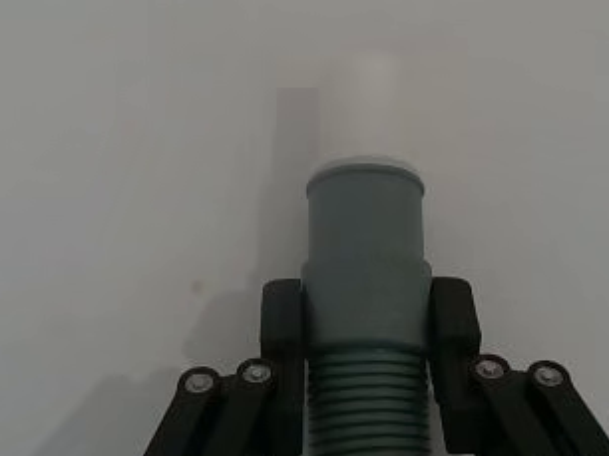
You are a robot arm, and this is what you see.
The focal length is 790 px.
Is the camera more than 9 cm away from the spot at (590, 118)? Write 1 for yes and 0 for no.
1
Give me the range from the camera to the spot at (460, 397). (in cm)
Its depth is about 14.6 cm.
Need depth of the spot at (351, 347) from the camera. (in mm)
154 mm.
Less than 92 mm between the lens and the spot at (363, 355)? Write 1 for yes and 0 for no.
0
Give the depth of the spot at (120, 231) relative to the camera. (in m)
0.175 m or so.
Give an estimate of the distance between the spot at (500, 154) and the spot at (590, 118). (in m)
They're about 0.028 m apart.
